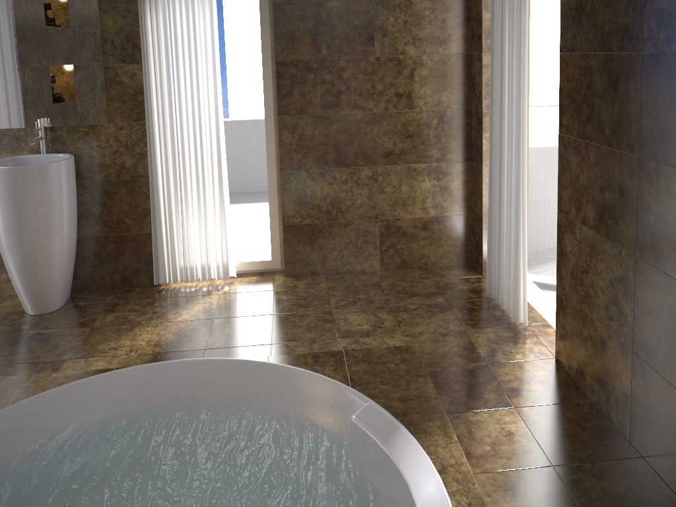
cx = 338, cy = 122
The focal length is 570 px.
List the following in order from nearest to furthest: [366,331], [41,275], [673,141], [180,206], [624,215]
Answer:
[673,141], [624,215], [366,331], [41,275], [180,206]

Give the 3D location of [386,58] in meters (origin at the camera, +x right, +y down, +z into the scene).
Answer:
(0.31, -0.41, 3.66)

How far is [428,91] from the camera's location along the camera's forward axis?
370cm

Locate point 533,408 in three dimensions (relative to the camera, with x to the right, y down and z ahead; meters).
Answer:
(0.79, 1.16, 2.32)

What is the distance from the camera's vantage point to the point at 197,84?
11.6 ft

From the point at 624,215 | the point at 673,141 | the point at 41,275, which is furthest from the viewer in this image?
the point at 41,275

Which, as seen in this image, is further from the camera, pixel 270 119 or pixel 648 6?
pixel 270 119

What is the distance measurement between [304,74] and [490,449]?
228 centimetres

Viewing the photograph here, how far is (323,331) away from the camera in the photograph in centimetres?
301

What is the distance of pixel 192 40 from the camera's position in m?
3.53

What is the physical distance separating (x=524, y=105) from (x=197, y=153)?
6.48 ft

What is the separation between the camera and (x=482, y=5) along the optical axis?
3466mm

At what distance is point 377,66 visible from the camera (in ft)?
12.0

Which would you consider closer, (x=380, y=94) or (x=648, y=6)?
(x=648, y=6)

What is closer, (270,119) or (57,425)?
(57,425)

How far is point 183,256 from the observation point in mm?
3631

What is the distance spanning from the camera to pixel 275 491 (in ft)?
6.00

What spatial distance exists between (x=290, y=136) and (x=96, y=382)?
1.80 m

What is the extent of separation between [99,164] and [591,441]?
298 centimetres

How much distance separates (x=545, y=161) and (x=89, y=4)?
292cm

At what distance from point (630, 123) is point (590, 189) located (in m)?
0.39

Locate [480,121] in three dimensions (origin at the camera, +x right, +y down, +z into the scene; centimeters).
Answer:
(90, -1, 358)

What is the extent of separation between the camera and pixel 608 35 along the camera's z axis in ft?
6.99
